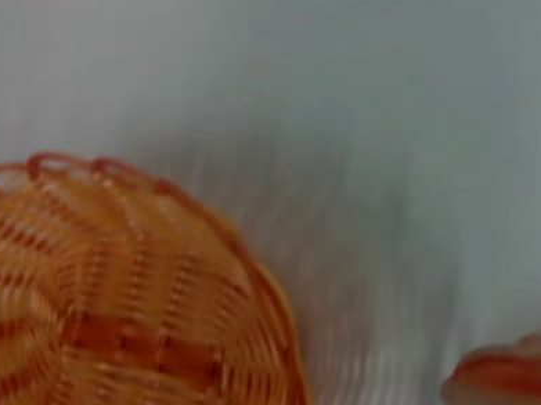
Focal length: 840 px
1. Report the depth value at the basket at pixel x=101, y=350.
Roughly 337 mm.
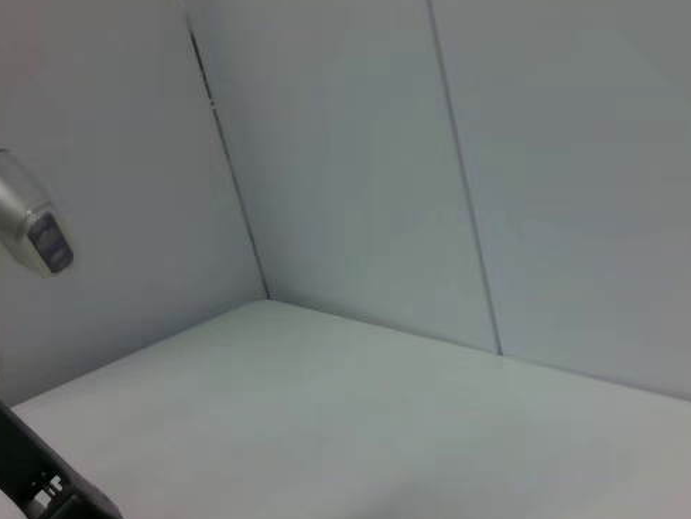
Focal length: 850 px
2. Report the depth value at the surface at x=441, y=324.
Roughly 732 mm.
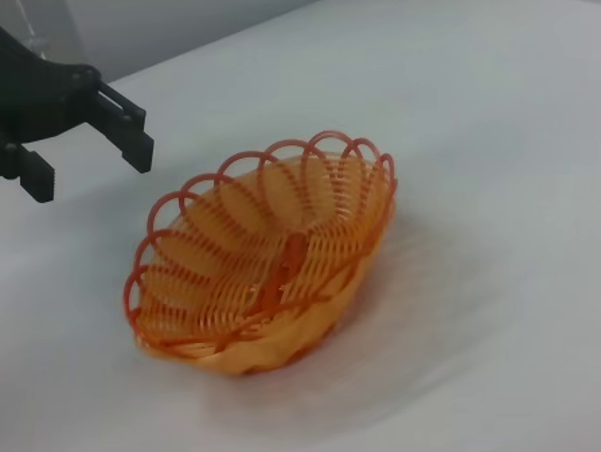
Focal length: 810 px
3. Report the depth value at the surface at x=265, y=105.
Roughly 698 mm.
